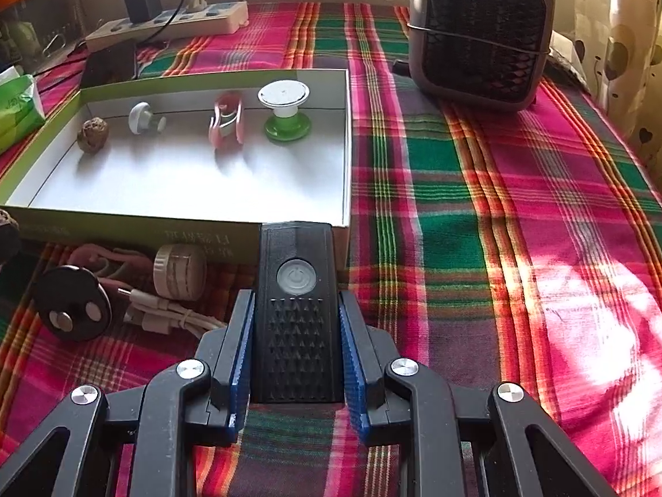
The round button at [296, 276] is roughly 1.3 centimeters across.
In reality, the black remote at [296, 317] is 2.6 centimeters wide.
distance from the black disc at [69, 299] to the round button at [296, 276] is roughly 11.8 centimeters
